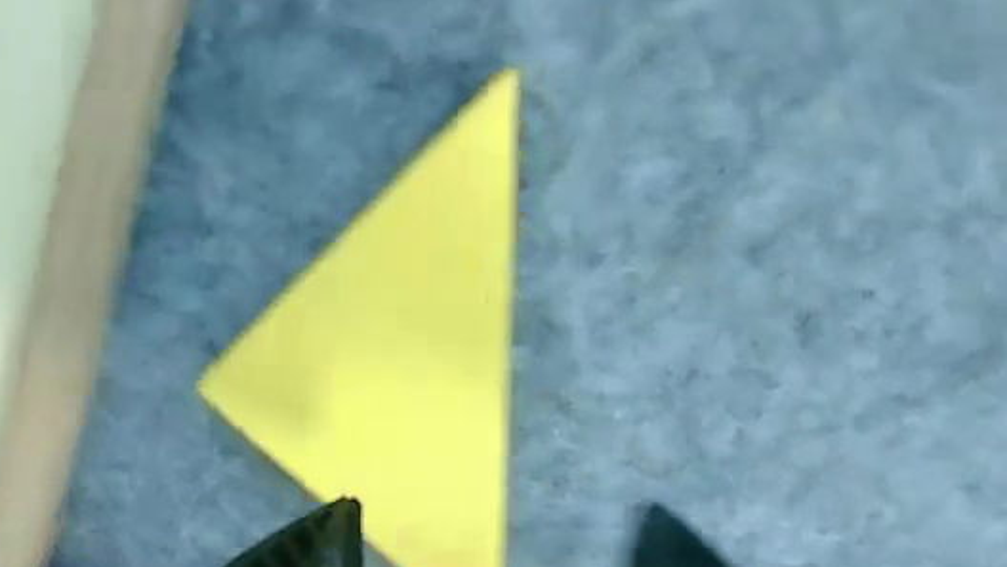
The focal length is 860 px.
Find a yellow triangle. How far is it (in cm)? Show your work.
Position in the image: (369, 382)
Edges: (229, 348), (507, 357)
Apparent size = √((507 - 229)² + (357 - 348)²) = 278 px
Physical size ≈ 4.5 cm
Depth = focal length × physical size / apparent size = 860 × 4.5 / 278 = 13.9 cm
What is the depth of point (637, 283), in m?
0.138
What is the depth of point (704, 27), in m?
0.125
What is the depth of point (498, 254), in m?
0.133
